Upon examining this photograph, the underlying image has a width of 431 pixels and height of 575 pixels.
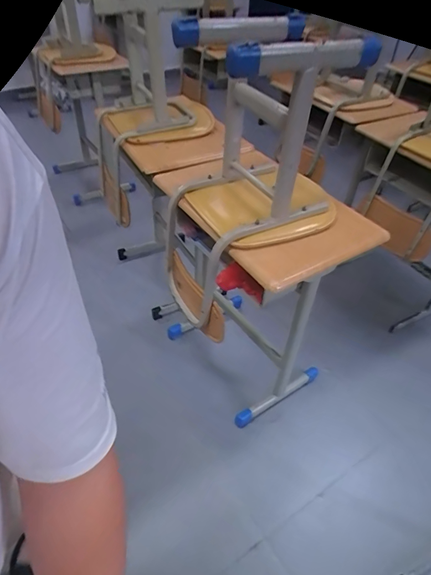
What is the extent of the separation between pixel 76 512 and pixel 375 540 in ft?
3.875

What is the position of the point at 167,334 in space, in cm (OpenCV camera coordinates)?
(-22.0, 21.5, 174.5)

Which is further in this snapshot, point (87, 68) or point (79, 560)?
point (87, 68)

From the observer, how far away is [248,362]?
5.048 ft

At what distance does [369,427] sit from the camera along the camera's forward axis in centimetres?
147.1

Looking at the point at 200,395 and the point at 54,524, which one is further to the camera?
the point at 200,395

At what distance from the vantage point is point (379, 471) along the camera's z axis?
1342mm

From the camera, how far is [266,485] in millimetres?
1286

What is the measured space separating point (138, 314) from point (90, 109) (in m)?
1.319

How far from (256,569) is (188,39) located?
1394mm

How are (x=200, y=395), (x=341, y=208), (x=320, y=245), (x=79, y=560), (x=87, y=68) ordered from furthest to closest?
(x=87, y=68)
(x=200, y=395)
(x=341, y=208)
(x=320, y=245)
(x=79, y=560)

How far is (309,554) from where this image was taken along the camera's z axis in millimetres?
1138

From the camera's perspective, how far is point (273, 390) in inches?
56.93

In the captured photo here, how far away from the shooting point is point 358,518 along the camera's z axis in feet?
3.964

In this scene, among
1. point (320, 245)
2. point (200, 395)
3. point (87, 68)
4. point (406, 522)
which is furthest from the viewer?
point (87, 68)

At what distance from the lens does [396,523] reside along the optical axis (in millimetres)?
1197

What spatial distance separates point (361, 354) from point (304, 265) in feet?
3.287

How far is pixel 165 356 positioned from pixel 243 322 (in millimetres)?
417

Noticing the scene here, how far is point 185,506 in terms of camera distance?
1.240 metres

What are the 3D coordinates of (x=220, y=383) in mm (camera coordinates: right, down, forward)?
(19, 393, 1583)

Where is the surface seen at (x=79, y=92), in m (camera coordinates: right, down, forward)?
(-0.806, -1.154, 2.282)

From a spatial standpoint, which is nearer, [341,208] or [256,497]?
[341,208]

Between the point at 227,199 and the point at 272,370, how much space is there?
2.235 feet
